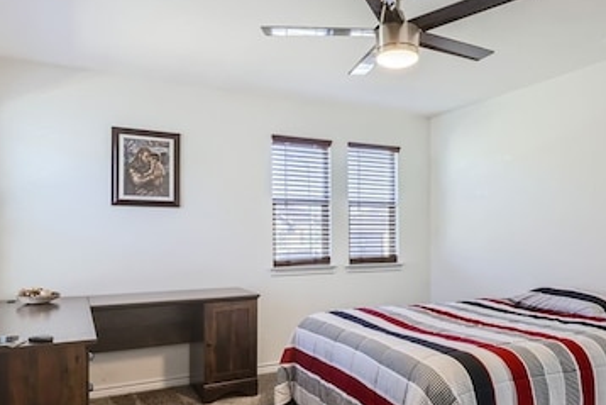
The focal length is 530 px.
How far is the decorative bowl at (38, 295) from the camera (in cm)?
348.2
